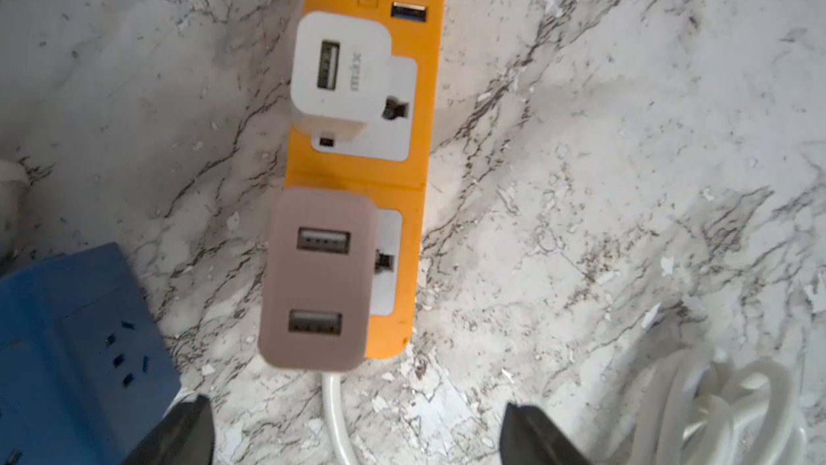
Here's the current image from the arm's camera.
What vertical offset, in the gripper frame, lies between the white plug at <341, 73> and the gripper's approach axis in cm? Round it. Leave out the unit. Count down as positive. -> -6
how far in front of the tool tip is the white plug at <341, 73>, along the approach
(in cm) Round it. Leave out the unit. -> 5
